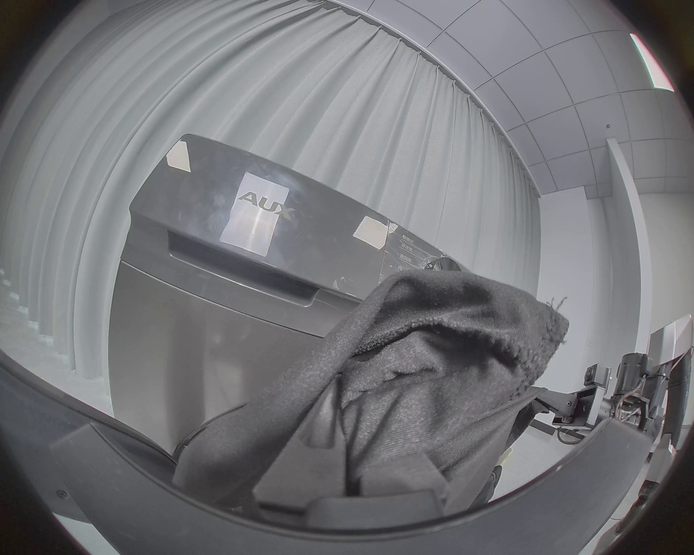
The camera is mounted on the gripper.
### Of pixel <299, 129> and pixel <316, 227>, is the latter farther from the camera? Return JSON.
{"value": false}

### How far from the camera would you say pixel <502, 189> is (mm)? A rough figure will do. Return JSON.
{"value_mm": 1226}

### depth from camera for pixel <273, 130>
Measure in mm. A rough figure will do. Return JSON.
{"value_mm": 587}

### Please identify which of pixel <395, 146> and pixel <454, 240> is nearest the camera. Return JSON.
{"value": "pixel <395, 146>"}

### i need the depth for pixel <329, 127>
Measure in mm. A rough figure will do. Return JSON.
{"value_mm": 672}

